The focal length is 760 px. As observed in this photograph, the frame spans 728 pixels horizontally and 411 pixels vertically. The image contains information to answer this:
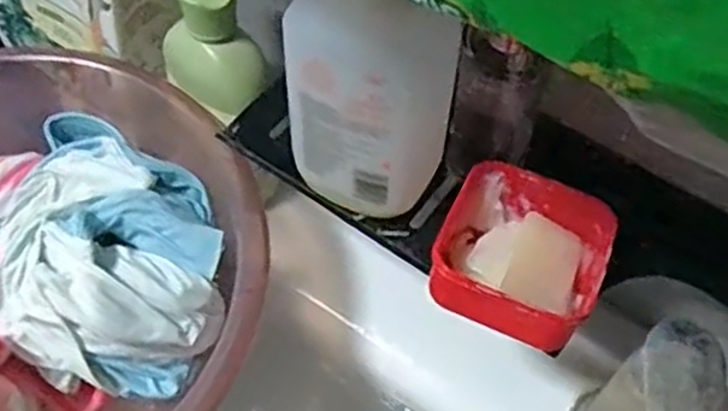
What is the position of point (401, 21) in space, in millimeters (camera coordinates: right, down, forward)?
(17, -84, 349)

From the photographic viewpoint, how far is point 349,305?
0.615 m

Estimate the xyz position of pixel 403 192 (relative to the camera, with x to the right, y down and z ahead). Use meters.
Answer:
(0.023, -0.008, 0.440)

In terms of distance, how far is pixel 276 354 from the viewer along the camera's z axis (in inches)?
23.32

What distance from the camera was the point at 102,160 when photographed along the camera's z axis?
52.9cm

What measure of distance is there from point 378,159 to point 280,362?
24.1 centimetres

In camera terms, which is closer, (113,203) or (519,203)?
(519,203)

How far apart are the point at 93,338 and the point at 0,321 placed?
0.200ft

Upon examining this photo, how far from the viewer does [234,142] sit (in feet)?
1.623

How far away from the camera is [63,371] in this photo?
493 mm

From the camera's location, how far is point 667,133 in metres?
0.224

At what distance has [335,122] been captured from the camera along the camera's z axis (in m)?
0.408

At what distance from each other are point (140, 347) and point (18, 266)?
90mm

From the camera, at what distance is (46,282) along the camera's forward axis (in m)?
0.466

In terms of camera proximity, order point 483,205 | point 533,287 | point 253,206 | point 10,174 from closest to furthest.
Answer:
point 533,287 < point 483,205 < point 253,206 < point 10,174

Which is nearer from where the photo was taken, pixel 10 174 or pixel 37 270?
pixel 37 270

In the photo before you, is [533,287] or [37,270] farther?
[37,270]

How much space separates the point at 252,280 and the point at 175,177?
114mm

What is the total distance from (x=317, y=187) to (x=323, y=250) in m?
0.172

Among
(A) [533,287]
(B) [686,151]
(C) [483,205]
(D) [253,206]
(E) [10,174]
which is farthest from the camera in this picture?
(E) [10,174]

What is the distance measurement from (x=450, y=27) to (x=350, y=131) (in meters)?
0.078

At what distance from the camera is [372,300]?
24.19 inches

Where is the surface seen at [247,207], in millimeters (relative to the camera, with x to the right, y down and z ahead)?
(-77, 2, 503)
